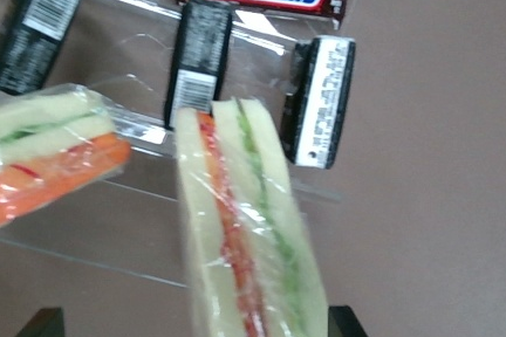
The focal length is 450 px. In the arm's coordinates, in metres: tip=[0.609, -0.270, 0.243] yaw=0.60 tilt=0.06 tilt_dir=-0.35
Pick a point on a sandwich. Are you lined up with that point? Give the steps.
Sandwich: at (252, 273)
Going straight down, the gripper lands at: (202, 276)
Gap right in the picture ≈ 0.020 m
Gap up in the picture ≈ -0.001 m
Picture right, in the arm's axes = (cos(yaw), sin(yaw)) = (cos(0.60), sin(0.60)) = (0.825, 0.565)
Picture up, in the arm's axes = (-sin(yaw), cos(yaw)) = (-0.565, 0.825)
Move = gap right × picture right + gap up × picture up = 0.020 × (0.825, 0.565) + (-0.001) × (-0.565, 0.825) = (0.017, 0.010) m
Goal = tip + move = (0.609, -0.270) + (0.017, 0.010) = (0.626, -0.260) m
Distance to move = √(0.017² + 0.010²) = 0.01972 m
Lined up (within 0.02 m)? 0.01972 < 0.02, so yes
